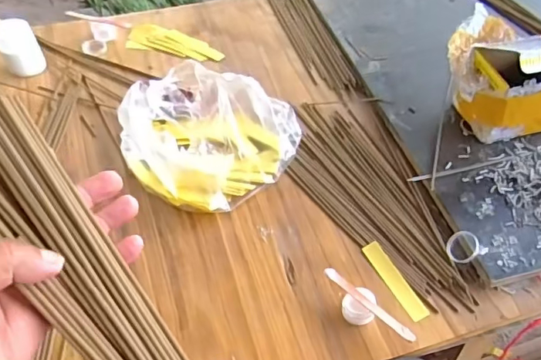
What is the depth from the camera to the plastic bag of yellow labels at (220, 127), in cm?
66.6
